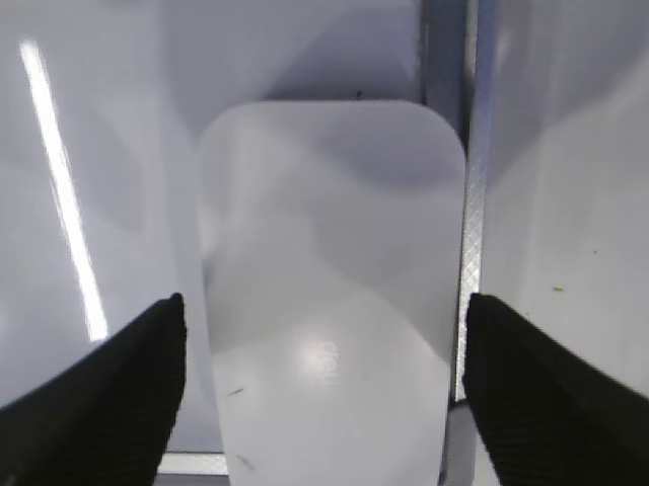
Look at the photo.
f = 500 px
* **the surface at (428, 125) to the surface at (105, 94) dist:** 3.5 in.
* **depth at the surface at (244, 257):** 4.6 in.
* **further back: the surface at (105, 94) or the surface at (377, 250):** The surface at (105, 94).
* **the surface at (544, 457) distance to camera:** 3.2 in.
